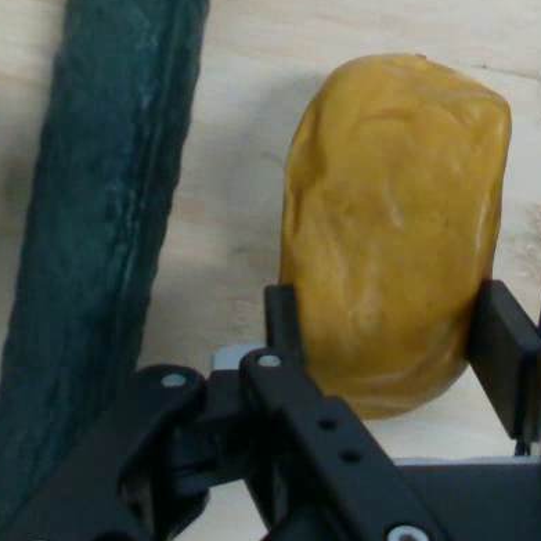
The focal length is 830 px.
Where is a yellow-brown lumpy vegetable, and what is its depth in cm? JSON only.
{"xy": [395, 172], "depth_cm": 18.9}
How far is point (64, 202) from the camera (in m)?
0.216
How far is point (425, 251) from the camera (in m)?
0.190
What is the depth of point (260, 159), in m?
0.260
